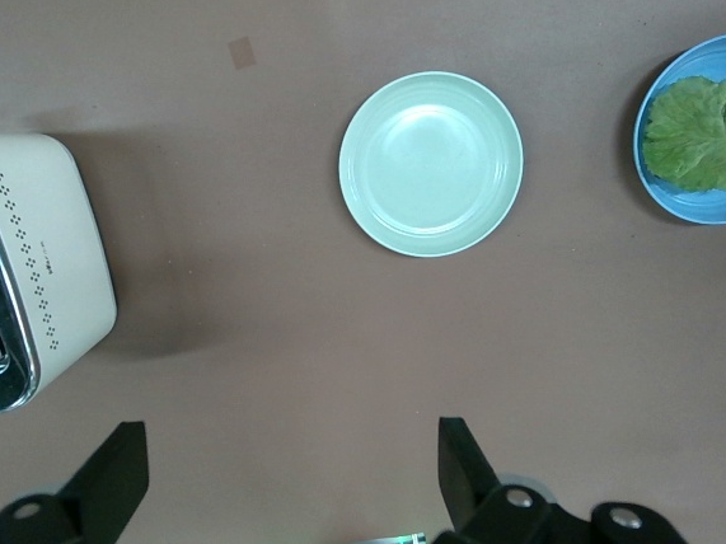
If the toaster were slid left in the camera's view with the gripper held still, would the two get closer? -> No.
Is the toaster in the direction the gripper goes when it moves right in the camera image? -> No.
